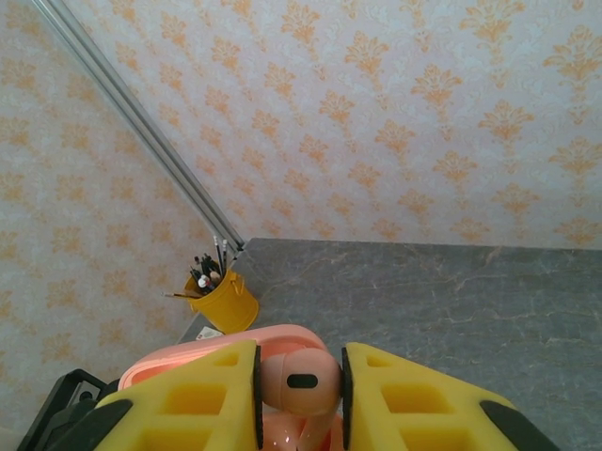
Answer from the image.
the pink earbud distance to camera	83 mm.
